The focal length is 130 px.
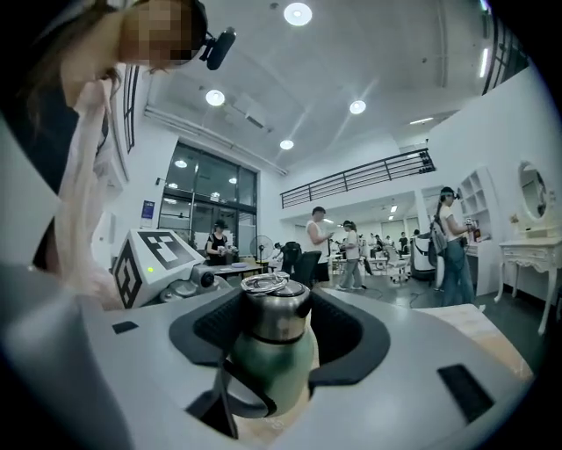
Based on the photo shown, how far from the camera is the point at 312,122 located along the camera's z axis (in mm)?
4114

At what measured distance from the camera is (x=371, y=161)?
385.2cm

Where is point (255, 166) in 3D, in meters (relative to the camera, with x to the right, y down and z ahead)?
(-1.065, -2.484, 5.574)

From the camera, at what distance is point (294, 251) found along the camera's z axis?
9.048 feet

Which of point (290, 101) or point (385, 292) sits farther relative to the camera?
point (290, 101)

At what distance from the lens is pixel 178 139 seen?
3.514 m

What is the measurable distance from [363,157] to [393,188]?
164.5cm

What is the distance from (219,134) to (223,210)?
2.966 metres

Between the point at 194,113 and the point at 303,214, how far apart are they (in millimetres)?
5602

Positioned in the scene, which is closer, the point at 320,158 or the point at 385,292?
the point at 385,292

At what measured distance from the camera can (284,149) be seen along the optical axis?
17.830 ft

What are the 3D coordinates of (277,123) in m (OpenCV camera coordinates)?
(-0.073, -3.640, 4.202)

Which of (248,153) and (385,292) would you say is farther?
(248,153)

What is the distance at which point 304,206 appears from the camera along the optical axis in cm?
544.8

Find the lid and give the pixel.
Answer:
(273, 308)

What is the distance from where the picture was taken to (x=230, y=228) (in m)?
4.625

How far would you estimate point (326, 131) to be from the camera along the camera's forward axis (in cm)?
438.8

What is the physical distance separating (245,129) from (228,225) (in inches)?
143.94
